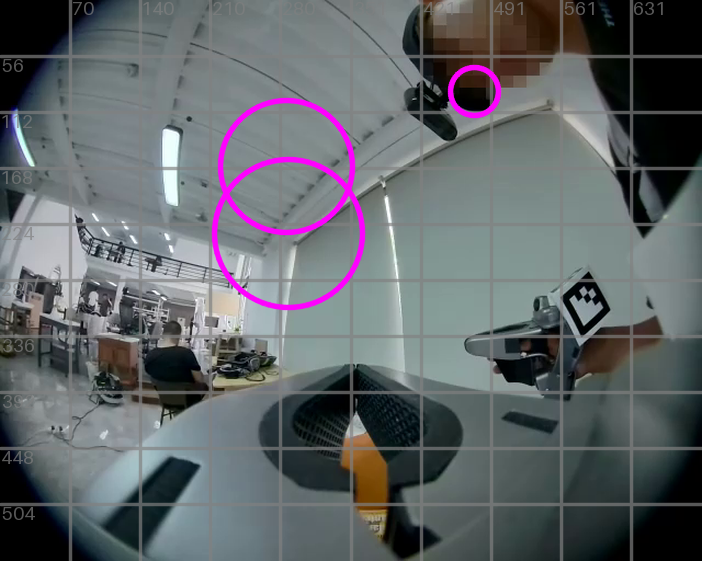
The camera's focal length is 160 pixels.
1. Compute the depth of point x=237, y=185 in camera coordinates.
It's 1.67 m away.
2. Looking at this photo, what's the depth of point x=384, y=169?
I'd estimate 1.37 m.
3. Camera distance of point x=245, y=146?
Point x=245, y=146 sits about 1.22 m away.
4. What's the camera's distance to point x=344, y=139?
Approximately 1.32 m.
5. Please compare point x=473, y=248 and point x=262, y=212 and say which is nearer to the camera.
Should be point x=473, y=248.
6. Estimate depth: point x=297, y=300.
Maybe 2.10 m.
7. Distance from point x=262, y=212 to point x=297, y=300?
Roughly 1.46 m.
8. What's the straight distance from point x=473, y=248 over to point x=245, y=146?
That's roughly 2.19 m.
